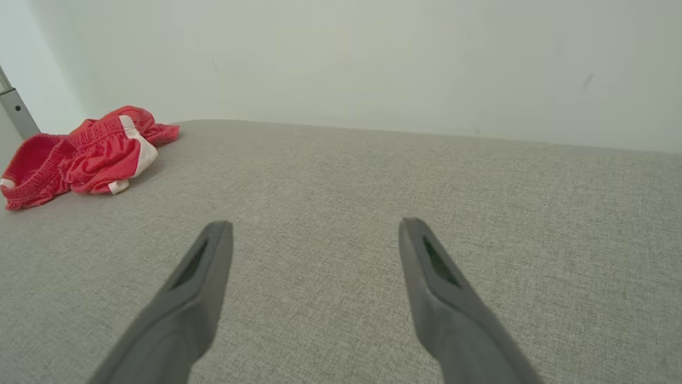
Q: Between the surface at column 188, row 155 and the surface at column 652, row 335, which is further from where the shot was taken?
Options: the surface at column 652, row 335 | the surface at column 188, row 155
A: the surface at column 188, row 155
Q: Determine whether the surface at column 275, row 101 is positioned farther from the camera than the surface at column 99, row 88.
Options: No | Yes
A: No
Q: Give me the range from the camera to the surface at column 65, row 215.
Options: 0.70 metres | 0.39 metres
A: 0.39 metres
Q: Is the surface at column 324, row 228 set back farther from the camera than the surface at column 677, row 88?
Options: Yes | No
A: No
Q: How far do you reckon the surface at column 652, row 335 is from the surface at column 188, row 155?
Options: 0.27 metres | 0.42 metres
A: 0.42 metres
